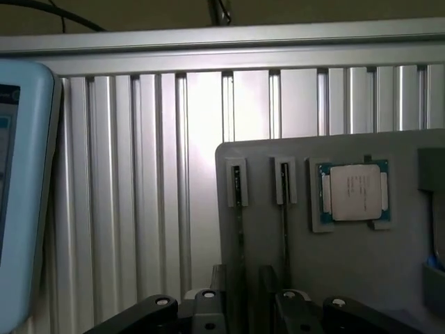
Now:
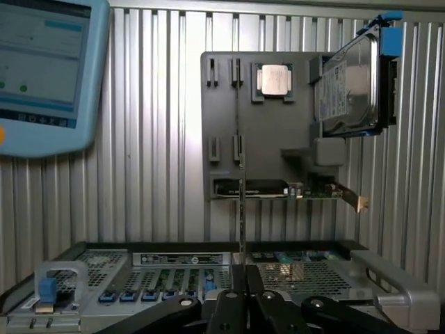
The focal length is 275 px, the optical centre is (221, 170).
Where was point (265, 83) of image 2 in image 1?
[338, 201]
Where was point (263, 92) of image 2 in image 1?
[335, 216]
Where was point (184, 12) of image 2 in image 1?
[184, 73]
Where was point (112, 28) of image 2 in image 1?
[68, 109]
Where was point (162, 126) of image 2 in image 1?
[152, 271]
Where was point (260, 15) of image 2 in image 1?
[318, 68]
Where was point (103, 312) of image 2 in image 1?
out of view
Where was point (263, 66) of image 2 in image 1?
[333, 169]
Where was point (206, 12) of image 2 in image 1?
[222, 71]
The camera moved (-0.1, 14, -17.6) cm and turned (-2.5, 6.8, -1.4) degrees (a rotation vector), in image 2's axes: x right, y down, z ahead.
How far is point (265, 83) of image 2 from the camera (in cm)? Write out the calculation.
In image 1: (338, 201)
Lens distortion: small
With the camera's turn undone = (338, 201) rotated by (2.5, -6.8, 1.4) degrees = (300, 190)
Shift in y = 190 - 83 = 107 px
Pixels from centre = 190 - 170 = 20 px
Depth = (focal length * move down - pixels from centre * move ahead) / shift = (275 * 14 - 20 * (-17.6)) / 107 = (3850 - (-352)) / 107 = 4202 / 107 = 39.3 cm
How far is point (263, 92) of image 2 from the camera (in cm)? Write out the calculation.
In image 1: (335, 216)
Lens distortion: small
With the camera's turn undone = (335, 216) rotated by (2.5, -6.8, 1.4) degrees = (297, 204)
Shift in y = 204 - 92 = 112 px
Pixels from centre = 204 - 170 = 34 px
Depth = (focal length * move down - pixels from centre * move ahead) / shift = (275 * 14 - 34 * (-17.6)) / 112 = (3850 - (-598.4)) / 112 = 4448.4 / 112 = 39.7 cm
